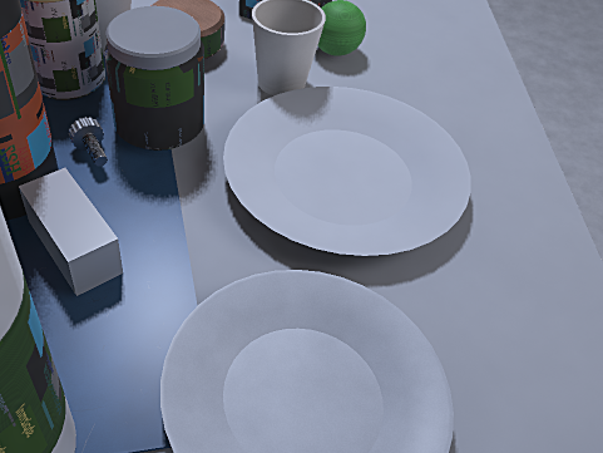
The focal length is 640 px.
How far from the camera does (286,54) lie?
590 mm

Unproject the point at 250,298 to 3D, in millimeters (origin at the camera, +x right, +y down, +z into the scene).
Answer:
(-37, 50, 449)

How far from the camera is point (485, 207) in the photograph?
0.561m

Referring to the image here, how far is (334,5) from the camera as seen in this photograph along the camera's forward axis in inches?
25.84

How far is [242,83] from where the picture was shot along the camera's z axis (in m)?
0.644

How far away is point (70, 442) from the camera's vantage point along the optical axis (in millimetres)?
366

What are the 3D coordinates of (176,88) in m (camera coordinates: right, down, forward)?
(-0.103, -0.113, 0.511)

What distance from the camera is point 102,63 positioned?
0.601 meters

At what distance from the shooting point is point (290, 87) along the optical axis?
62.6 cm

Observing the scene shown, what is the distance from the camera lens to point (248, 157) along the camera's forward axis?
1.811 feet

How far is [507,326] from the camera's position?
0.481 metres

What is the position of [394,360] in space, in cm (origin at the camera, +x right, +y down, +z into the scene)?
(6.1, 8.9, 43.5)
